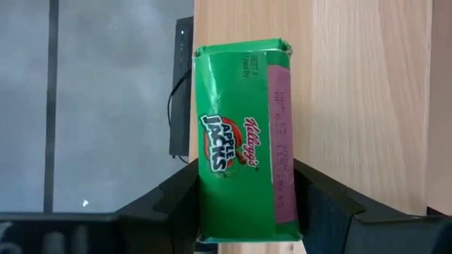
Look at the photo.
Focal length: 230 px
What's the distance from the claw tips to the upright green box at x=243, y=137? ~3.6 centimetres
